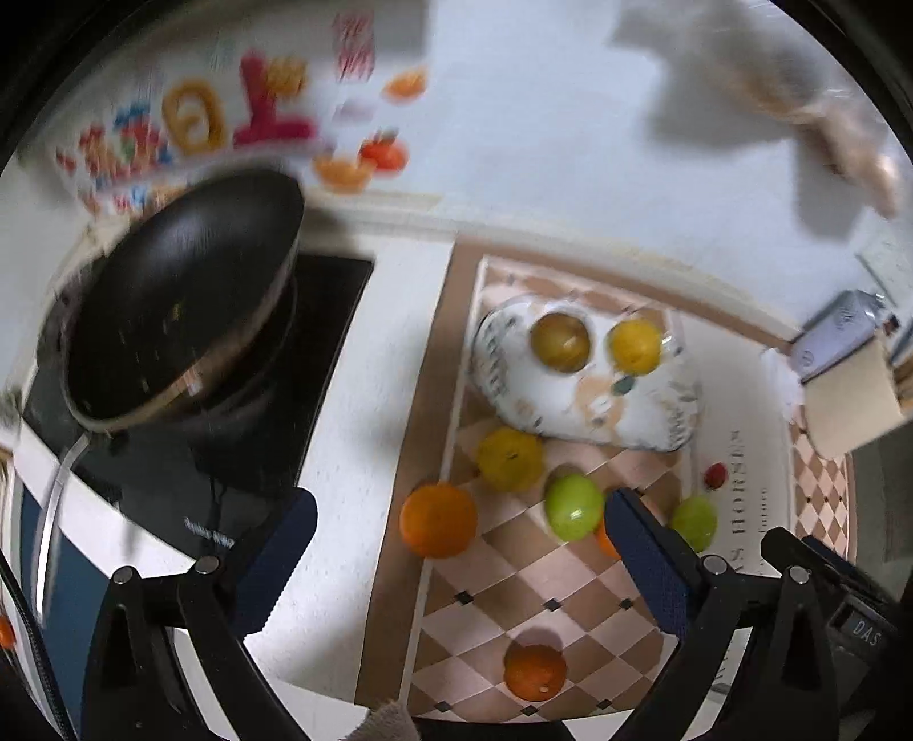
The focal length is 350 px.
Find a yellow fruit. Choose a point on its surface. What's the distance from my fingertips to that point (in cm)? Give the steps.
Where the fingertips would meet: at (460, 477), depth ~ 13.1 cm
Yellow fruit: at (510, 459), depth ~ 27.2 cm
Ahead = object depth - fingertip depth = 27.2 - 13.1 = 14.1 cm
Right of the fingertips ~ 4.0 cm
Down from the fingertips ~ 2.3 cm
Distance = sqrt(ahead**2 + right**2 + down**2) = sqrt(14.1**2 + 4.0**2 + 2.3**2) = 14.8 cm
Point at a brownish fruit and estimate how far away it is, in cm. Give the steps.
Location: (561, 341)
Edges: (530, 343), (592, 343)
Apparent span = 592 - 530 = 62 px
Real span ~ 6.1 cm
Depth = focal length * real span / apparent span = 350 * 6.1 / 62 = 34.4 cm
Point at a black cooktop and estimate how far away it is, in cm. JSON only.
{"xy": [320, 318], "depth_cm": 36.8}
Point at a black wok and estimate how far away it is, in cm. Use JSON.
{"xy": [182, 297], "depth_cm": 29.9}
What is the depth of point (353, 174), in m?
0.372
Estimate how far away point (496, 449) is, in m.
0.281
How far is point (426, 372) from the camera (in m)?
0.356
